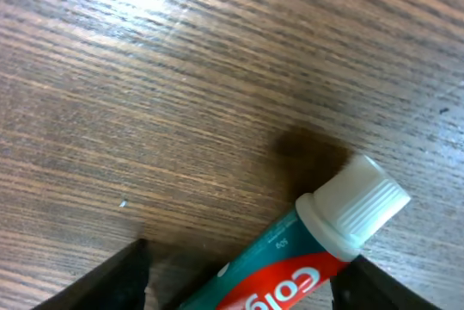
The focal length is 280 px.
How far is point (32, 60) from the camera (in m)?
0.071
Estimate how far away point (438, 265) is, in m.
0.101
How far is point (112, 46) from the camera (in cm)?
7.0
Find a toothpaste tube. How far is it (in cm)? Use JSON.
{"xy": [306, 248], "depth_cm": 7.1}
